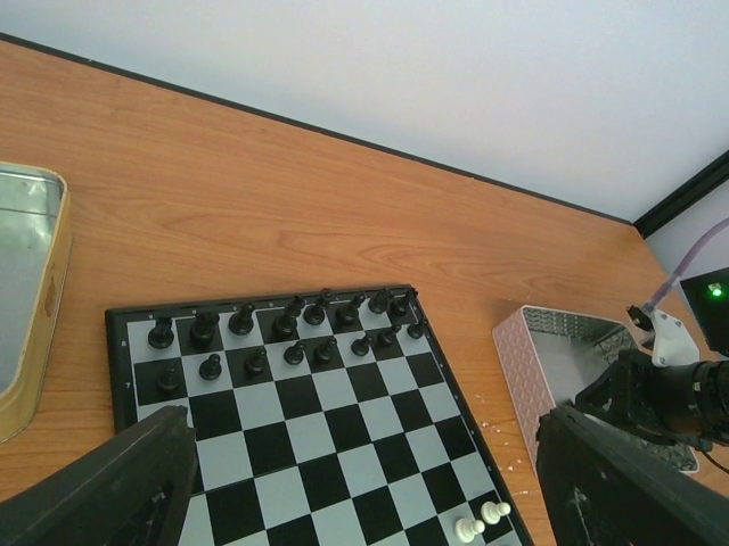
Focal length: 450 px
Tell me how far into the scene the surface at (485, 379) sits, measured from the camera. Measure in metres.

Roughly 0.45m

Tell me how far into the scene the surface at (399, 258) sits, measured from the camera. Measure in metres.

Roughly 0.51m

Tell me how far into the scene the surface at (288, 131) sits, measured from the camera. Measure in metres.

Roughly 0.56m

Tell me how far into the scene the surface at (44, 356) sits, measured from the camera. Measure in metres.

Roughly 0.29m

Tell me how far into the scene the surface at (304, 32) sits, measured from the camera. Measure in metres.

Roughly 0.52m

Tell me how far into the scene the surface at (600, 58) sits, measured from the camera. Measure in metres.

Roughly 0.59m

